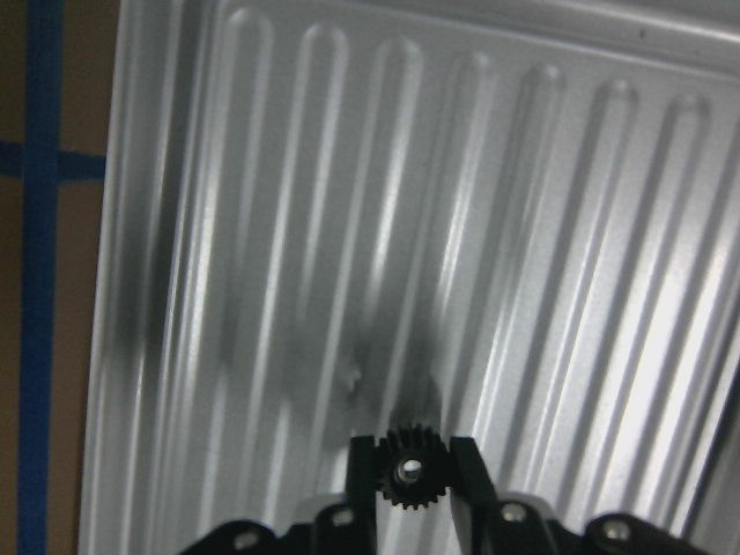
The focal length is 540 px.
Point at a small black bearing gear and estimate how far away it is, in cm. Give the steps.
Location: (412, 456)
Endpoints: (411, 427), (414, 509)
Apparent span = sqrt((414 - 411)^2 + (509 - 427)^2) = 82 px
Real span ≈ 2.2 cm
Depth = focal length * real span / apparent span = 540 * 2.2 / 82 = 14.5 cm
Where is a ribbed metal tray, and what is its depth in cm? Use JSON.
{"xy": [451, 216], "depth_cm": 15.4}
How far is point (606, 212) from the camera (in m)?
0.154
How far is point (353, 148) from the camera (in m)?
0.151
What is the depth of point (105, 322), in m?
0.157
